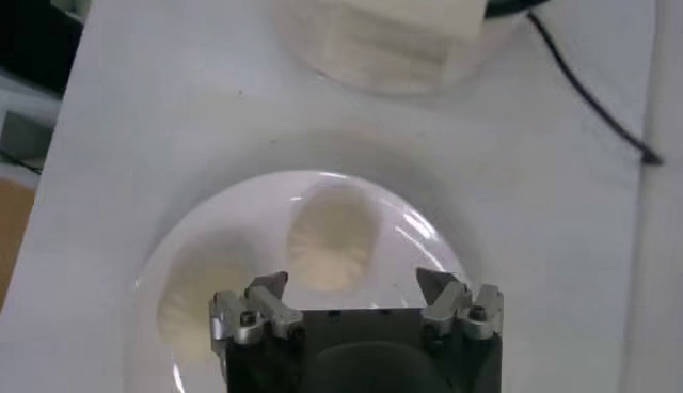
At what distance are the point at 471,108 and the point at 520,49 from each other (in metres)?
0.09

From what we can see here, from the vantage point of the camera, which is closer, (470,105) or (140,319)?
(140,319)

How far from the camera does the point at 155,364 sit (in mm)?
302

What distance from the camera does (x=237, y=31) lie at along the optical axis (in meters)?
0.35

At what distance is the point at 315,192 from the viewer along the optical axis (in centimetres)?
32.4

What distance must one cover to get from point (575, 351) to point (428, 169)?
0.779ft

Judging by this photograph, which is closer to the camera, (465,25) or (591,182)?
(465,25)

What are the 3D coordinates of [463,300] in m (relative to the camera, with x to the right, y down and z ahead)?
(0.061, 0.050, 0.179)

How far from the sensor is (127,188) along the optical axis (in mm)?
330

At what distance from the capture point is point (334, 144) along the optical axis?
1.157 ft

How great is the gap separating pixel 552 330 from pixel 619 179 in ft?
0.58

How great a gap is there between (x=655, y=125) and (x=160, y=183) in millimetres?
527

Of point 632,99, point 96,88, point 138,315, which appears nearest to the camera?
point 138,315

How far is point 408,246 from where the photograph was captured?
33.5cm

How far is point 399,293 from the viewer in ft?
1.11

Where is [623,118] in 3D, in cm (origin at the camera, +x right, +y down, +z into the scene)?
(30.9, -9.3, 38.4)

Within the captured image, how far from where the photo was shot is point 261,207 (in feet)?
1.05
